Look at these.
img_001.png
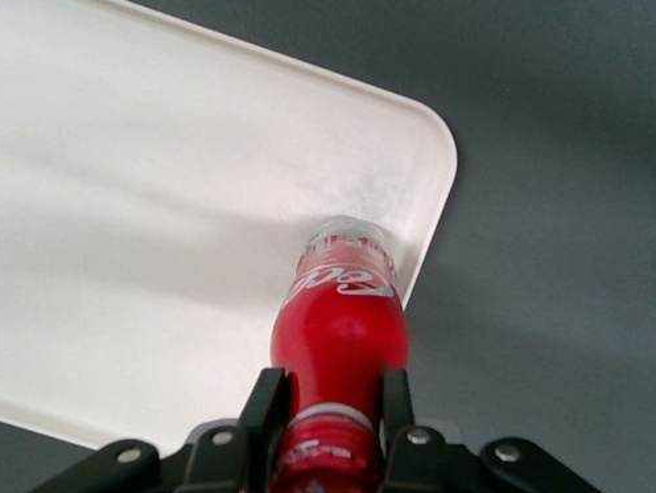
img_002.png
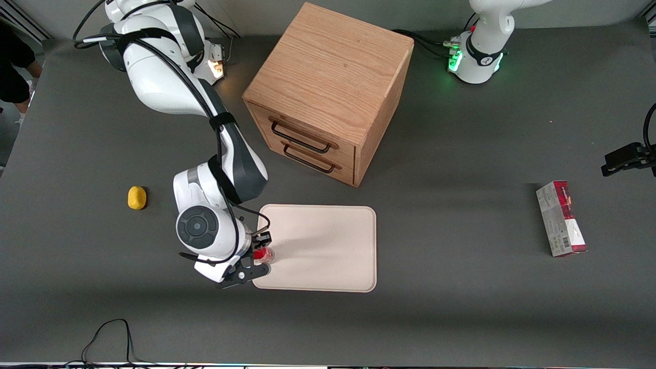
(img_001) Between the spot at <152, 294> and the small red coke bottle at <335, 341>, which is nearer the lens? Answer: small red coke bottle at <335, 341>
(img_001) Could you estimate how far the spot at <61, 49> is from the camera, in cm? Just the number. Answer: 28.5
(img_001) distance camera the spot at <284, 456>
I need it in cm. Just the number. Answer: 12.1
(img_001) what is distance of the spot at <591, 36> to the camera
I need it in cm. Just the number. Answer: 26.4
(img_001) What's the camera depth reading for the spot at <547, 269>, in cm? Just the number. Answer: 29.9
